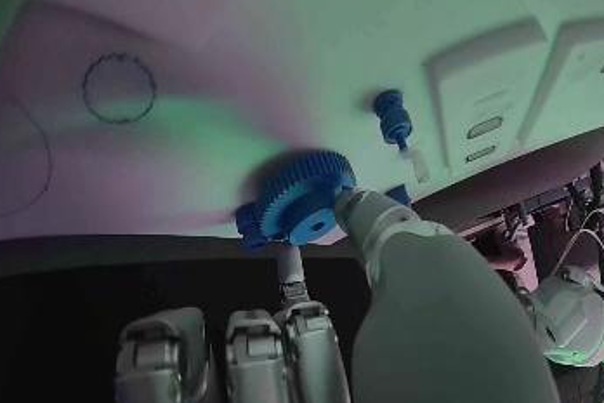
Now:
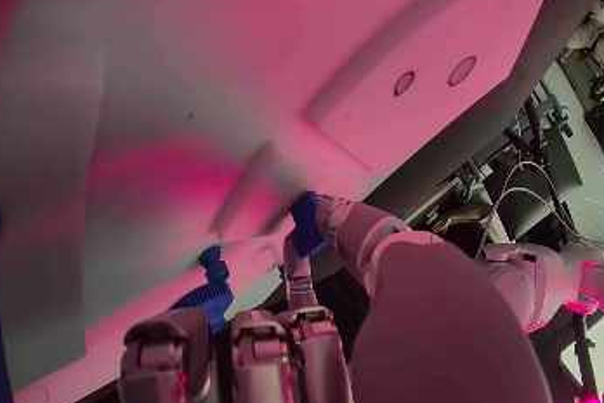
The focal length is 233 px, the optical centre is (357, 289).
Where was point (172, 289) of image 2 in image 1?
[322, 114]
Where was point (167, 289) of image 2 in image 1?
[319, 106]
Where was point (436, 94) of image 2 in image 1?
[600, 97]
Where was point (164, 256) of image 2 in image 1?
[375, 38]
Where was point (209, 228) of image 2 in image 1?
[427, 59]
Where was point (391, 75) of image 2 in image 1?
out of view
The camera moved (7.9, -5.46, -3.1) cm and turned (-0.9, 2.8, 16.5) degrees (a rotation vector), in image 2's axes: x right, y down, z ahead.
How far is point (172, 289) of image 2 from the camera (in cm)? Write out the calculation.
Same point in image 1: (322, 114)
Lens distortion: too large to triangulate
Depth by eye ~ 11.8 cm
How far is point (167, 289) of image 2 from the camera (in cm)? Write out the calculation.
Same point in image 1: (319, 106)
Lens distortion: too large to triangulate
Depth by eye ~ 11.4 cm
